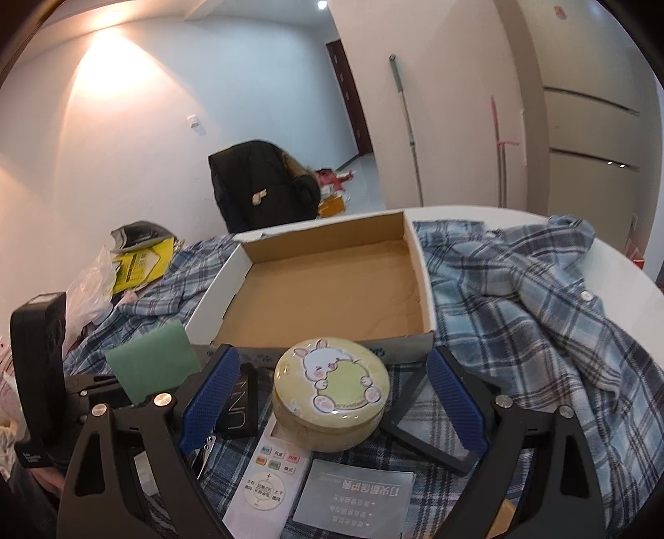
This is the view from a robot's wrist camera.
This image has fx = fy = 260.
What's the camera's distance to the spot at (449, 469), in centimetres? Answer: 10.9 centimetres
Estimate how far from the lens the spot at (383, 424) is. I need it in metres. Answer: 0.140 metres
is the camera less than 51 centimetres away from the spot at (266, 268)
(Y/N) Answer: Y
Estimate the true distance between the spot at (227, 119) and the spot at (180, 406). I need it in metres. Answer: 2.439 metres
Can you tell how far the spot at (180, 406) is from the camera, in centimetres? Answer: 6.5 centimetres
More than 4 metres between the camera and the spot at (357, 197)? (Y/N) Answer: N
